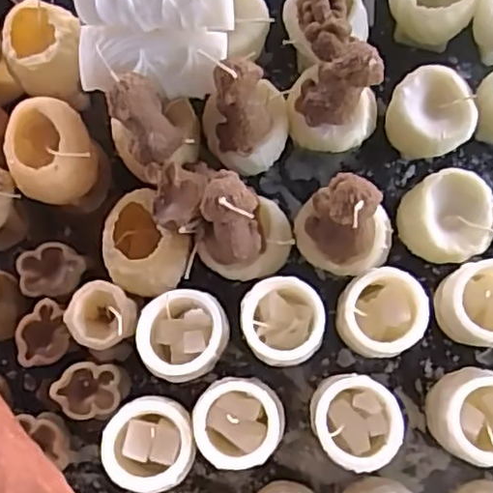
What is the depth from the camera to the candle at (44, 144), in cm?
52.3
